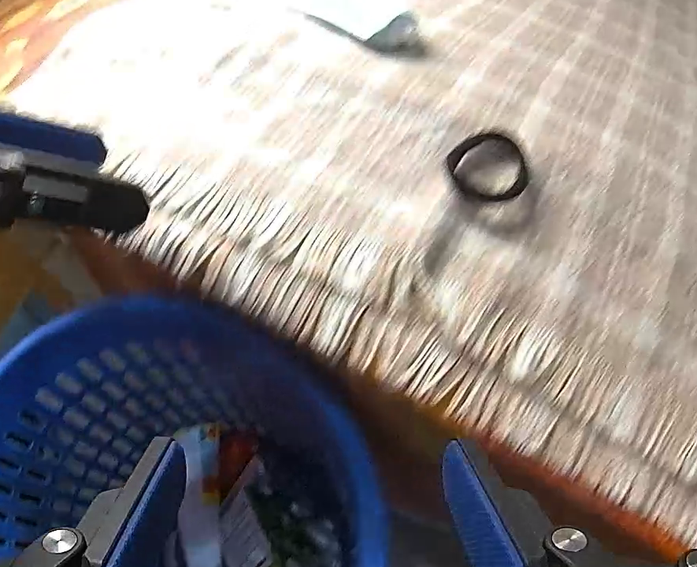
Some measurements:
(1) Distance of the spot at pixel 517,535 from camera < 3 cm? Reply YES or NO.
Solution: NO
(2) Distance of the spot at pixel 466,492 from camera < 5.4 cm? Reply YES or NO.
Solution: NO
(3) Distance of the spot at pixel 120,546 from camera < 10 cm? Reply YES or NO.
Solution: YES
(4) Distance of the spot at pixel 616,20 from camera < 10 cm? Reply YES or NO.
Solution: NO
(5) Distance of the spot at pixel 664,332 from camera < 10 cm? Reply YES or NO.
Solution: NO
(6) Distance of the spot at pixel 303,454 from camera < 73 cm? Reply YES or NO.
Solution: YES
